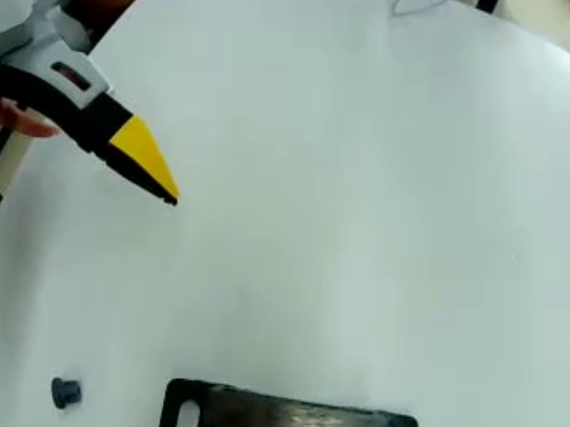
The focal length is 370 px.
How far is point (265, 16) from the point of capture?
1.160ft

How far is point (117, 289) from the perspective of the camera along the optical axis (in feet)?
0.66

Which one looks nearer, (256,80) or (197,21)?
(256,80)

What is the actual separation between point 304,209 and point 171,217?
0.275 ft

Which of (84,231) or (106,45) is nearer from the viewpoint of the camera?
(84,231)

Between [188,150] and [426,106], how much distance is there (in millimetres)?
194

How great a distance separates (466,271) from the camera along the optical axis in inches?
8.42

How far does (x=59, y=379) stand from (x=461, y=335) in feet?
0.78

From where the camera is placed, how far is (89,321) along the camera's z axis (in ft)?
0.62

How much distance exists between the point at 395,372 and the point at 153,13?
0.42 metres

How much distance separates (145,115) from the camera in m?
0.27

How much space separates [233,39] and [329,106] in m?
0.13

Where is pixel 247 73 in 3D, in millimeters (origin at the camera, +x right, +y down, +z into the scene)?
(-29, -121, 299)

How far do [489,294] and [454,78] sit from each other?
215 mm

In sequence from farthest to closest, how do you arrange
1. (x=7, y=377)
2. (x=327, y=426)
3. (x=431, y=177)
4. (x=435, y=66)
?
1. (x=435, y=66)
2. (x=431, y=177)
3. (x=7, y=377)
4. (x=327, y=426)

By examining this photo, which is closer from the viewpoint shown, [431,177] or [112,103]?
[112,103]

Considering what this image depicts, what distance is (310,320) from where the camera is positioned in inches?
7.67

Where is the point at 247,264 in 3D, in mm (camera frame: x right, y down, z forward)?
(-21, 29, 210)

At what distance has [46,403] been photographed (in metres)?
0.16

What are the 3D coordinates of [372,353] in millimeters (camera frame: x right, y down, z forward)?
(49, 74, 186)

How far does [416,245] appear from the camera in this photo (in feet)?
0.72

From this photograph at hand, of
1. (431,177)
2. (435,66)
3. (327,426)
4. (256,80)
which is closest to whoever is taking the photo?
(327,426)

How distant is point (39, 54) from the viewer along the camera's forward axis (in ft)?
0.49
